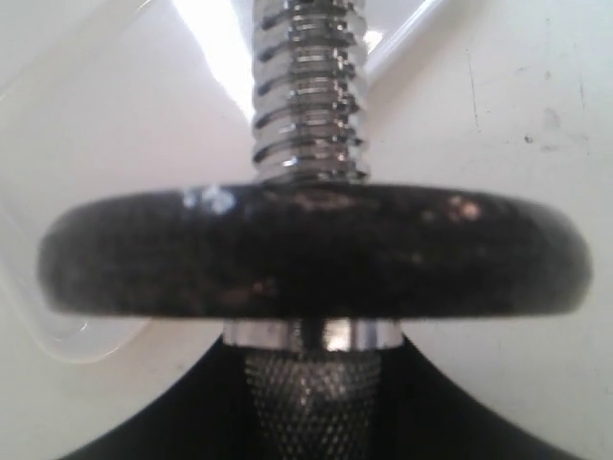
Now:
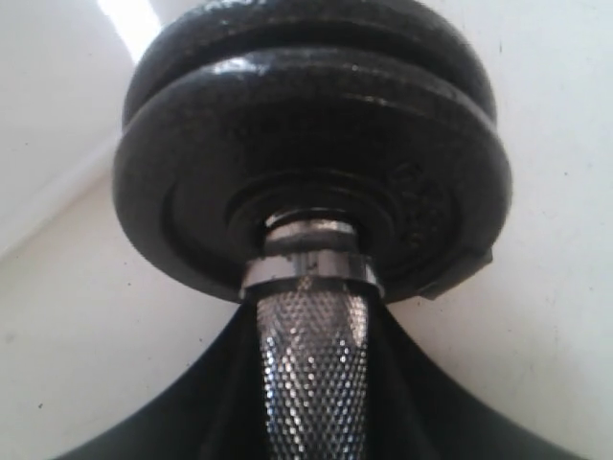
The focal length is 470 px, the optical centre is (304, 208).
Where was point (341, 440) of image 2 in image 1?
out of view
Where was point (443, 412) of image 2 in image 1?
on the gripper
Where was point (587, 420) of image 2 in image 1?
out of view
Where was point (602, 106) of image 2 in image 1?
out of view
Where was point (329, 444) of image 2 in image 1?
out of view
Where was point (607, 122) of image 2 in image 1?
out of view
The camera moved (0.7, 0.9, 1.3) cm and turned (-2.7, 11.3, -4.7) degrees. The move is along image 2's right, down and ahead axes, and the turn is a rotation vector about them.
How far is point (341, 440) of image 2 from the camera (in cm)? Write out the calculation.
In image 1: out of view, so can't triangulate
Depth by eye ≈ 8.4 cm
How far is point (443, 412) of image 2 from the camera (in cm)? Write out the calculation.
In image 1: it moves with the camera, so can't triangulate
Depth by eye ≈ 7.1 cm
